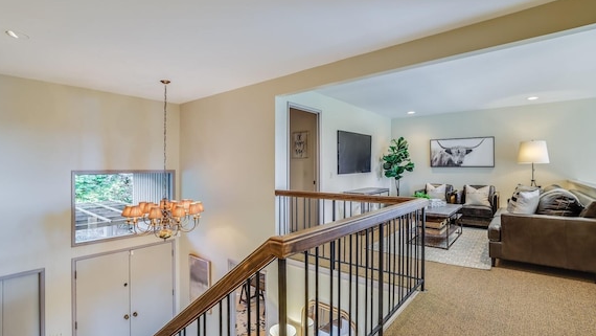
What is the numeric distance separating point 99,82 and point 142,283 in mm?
3273

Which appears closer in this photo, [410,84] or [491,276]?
[491,276]

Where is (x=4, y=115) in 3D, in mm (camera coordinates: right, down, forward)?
(-3704, -657, 3573)

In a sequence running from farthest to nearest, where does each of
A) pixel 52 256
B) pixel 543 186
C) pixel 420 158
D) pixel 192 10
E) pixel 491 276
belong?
pixel 420 158
pixel 543 186
pixel 52 256
pixel 491 276
pixel 192 10

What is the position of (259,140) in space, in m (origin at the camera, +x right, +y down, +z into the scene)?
(-0.54, -0.38, 4.03)

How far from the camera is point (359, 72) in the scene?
3056mm

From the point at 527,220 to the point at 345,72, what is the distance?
2.76 m

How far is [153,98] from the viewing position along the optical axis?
16.1 ft

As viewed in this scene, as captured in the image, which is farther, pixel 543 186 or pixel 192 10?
pixel 543 186

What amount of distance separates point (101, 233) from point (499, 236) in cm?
569

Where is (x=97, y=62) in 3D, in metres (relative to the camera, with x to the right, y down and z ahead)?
(-2.27, -1.19, 3.22)

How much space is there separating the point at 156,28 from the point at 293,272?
3.07m

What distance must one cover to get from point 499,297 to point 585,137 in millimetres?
4883

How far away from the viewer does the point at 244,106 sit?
167 inches

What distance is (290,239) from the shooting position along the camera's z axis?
1150mm

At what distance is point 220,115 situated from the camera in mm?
4603

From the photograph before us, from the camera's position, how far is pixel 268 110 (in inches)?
154

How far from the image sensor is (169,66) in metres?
3.39

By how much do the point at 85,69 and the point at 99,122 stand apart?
1.15 m

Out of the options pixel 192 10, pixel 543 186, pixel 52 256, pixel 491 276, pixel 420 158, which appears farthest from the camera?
pixel 420 158

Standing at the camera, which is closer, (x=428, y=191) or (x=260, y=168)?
(x=260, y=168)

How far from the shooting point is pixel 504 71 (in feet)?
12.8

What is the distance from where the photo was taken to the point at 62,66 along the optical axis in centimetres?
333
